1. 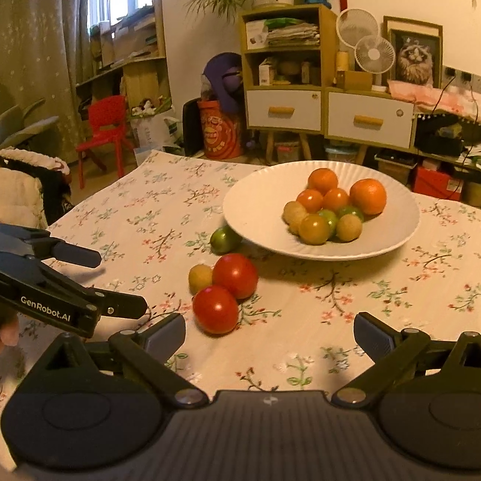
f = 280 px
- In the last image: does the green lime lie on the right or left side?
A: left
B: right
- B
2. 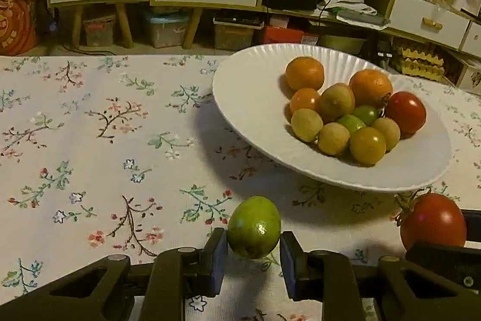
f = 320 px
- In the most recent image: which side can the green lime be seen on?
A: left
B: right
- B
